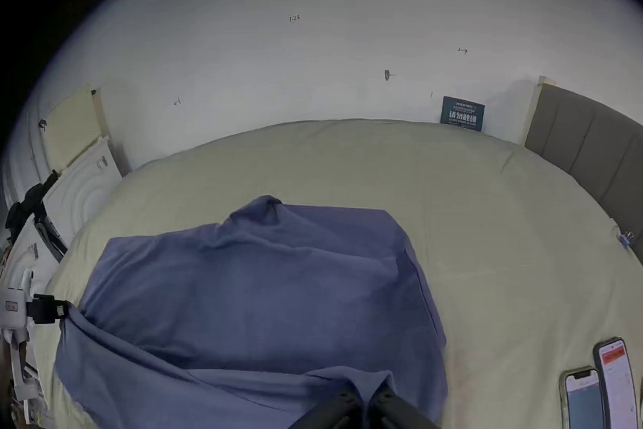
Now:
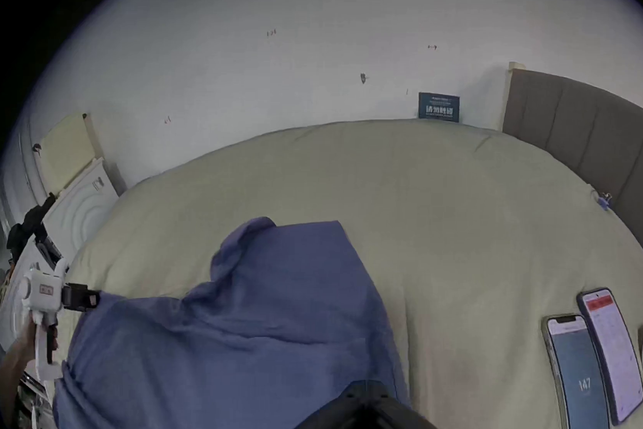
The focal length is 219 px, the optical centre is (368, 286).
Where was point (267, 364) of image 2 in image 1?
[276, 415]
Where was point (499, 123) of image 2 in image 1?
[522, 137]
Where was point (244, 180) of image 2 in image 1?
[252, 176]
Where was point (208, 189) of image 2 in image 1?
[213, 182]
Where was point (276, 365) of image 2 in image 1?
[286, 417]
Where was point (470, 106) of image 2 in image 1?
[494, 117]
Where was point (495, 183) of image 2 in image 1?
[524, 210]
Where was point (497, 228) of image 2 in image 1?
[527, 267]
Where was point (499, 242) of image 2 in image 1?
[529, 284]
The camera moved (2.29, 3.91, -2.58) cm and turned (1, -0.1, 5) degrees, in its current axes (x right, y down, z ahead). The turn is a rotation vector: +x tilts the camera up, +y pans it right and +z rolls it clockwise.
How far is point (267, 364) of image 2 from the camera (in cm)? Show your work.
In image 1: (276, 415)
Lens distortion: too large to triangulate
Depth: about 15.7 cm
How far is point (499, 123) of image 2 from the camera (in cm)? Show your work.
In image 1: (522, 137)
Lens distortion: too large to triangulate
Depth: about 66.7 cm
